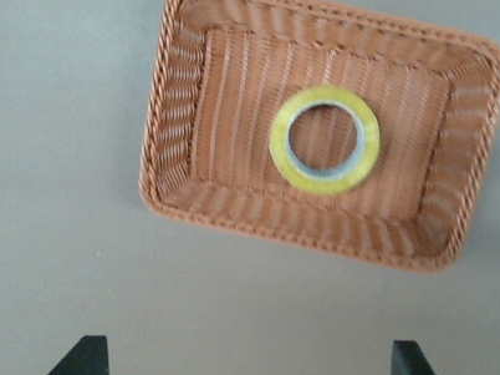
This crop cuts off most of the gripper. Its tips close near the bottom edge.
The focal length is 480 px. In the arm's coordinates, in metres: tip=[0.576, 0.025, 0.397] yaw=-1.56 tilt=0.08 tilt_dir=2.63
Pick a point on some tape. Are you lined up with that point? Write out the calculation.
Tape: at (336, 180)
Spot straight below the gripper: (285, 185)
Offset right in the image ≈ 0.054 m
Offset up in the image ≈ 0.013 m
Image right, in the arm's axes = (cos(yaw), sin(yaw)) = (cos(-1.56), sin(-1.56)) = (0.011, -1.000)
Image up, in the arm's axes = (-sin(yaw), cos(yaw)) = (1.000, 0.011)
Move = offset right × image right + offset up × image up = 0.054 × (0.011, -1.000) + 0.013 × (1.000, 0.011) = (0.014, -0.054) m
Target = tip + move = (0.576, 0.025) + (0.014, -0.054) = (0.590, -0.029) m
Distance to move = √(0.014² + (-0.054)²) = 0.056 m
Lined up (within 0.02 m)? 0.056 ≥ 0.02, so no
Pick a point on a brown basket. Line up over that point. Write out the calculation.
Brown basket: at (243, 47)
Spot straight below the gripper: (285, 185)
Offset right in the image ≈ -0.043 m
Offset up in the image ≈ 0.154 m
Image right, in the arm's axes = (cos(yaw), sin(yaw)) = (cos(-1.56), sin(-1.56)) = (0.011, -1.000)
Image up, in the arm's axes = (-sin(yaw), cos(yaw)) = (1.000, 0.011)
Move = offset right × image right + offset up × image up = -0.043 × (0.011, -1.000) + 0.154 × (1.000, 0.011) = (0.154, 0.045) m
Target = tip + move = (0.576, 0.025) + (0.154, 0.045) = (0.730, 0.070) m
Distance to move = √(0.154² + 0.045²) = 0.160 m
Lined up already (within 0.02 m)? 0.160 ≥ 0.02, so no
